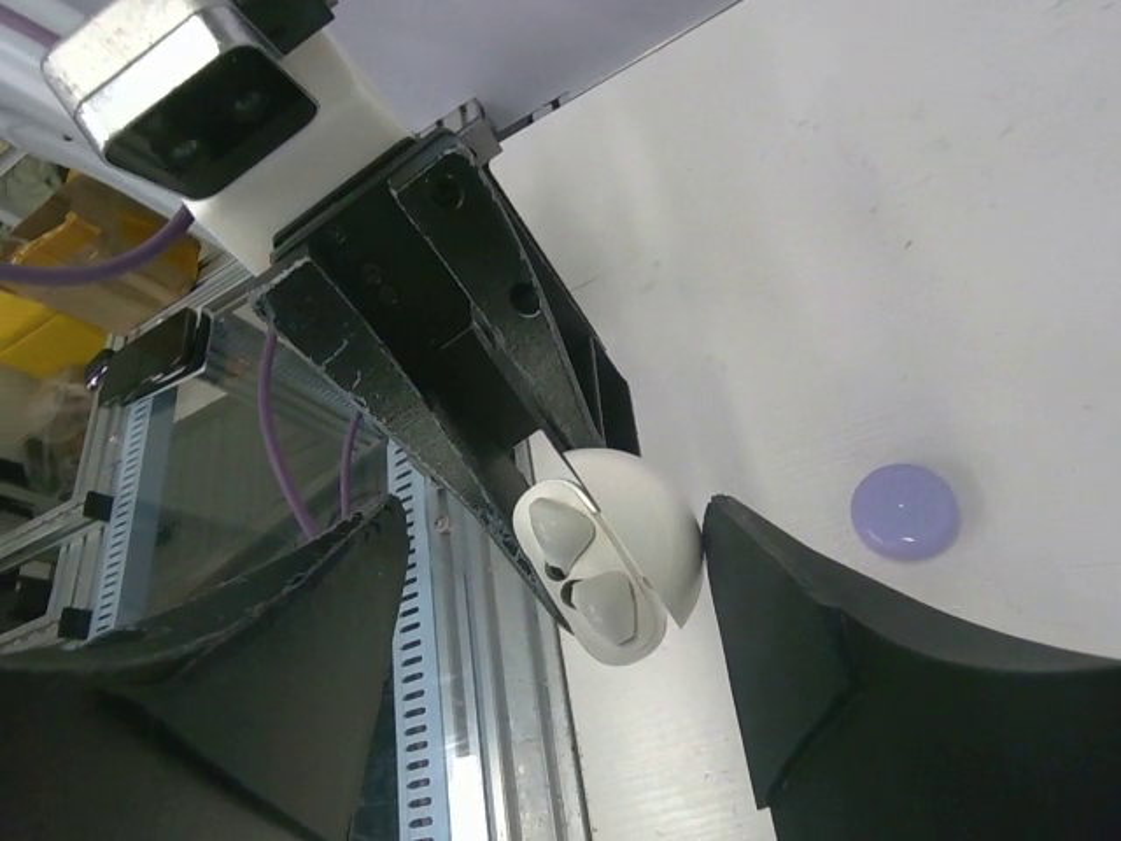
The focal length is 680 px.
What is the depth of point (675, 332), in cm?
46.1
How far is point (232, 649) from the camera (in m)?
0.070
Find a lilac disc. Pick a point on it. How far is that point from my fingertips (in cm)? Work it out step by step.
Where the fingertips would meet: pixel (556, 506), depth ≈ 14.9 cm
Lilac disc: pixel (904, 507), depth ≈ 33.5 cm
Forward = object depth − fingertip depth = 33.5 − 14.9 = 18.6 cm
Right of the fingertips ≈ 17.0 cm
Down from the fingertips ≈ 2.3 cm
Total distance = √(forward² + right² + down²) = √(18.6² + 17.0² + 2.3²) = 25.3 cm
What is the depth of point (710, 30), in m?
0.557
